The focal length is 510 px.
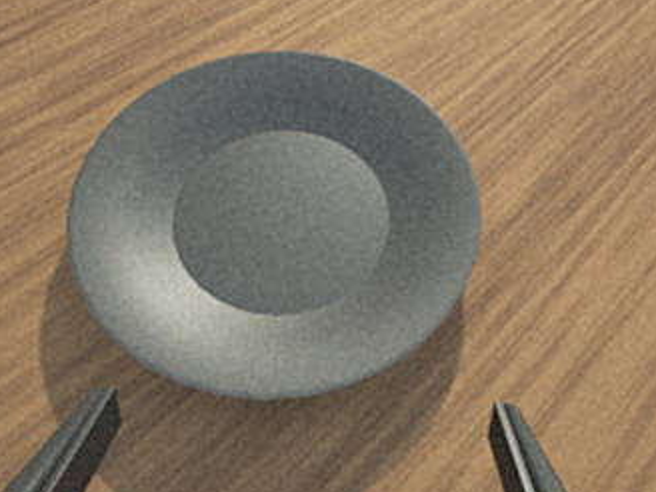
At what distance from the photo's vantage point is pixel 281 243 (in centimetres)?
25.2

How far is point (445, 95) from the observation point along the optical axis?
0.306 meters

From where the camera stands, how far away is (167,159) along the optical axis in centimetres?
26.8

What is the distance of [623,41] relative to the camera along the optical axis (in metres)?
0.332

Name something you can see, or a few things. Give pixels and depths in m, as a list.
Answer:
- plate (273, 225): 0.257 m

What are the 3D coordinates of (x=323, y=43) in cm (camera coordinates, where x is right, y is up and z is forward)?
(-0.3, 13.0, 32.5)

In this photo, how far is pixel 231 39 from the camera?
12.80 inches

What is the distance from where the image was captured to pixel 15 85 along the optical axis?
0.994 feet

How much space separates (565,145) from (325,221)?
0.487 ft

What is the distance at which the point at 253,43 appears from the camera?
1.062ft

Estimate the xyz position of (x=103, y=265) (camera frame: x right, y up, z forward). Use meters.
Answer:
(-0.098, -0.008, 0.228)

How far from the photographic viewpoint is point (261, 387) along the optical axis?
0.200 metres
